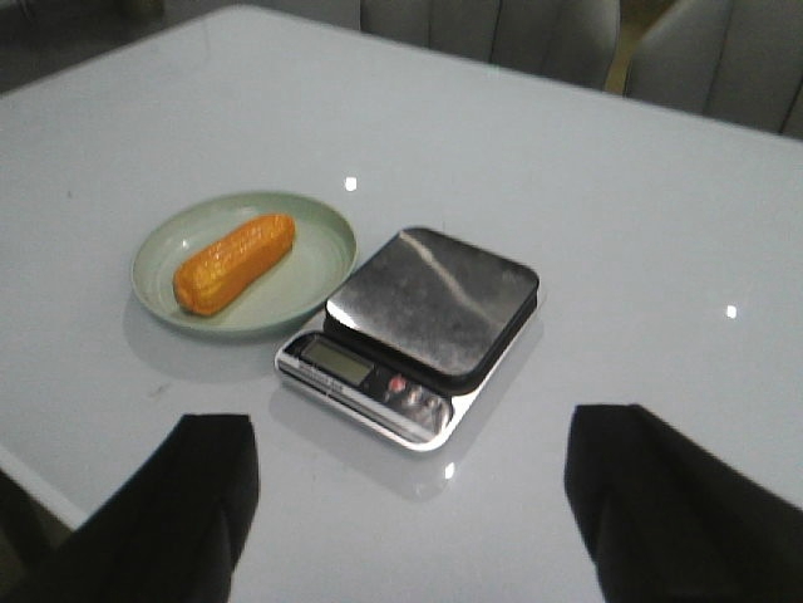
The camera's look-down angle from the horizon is 42°.
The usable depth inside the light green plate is 0.02 m.
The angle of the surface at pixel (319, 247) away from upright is 79°.
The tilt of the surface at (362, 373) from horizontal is 2°.
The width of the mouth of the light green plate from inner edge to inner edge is 0.19 m.
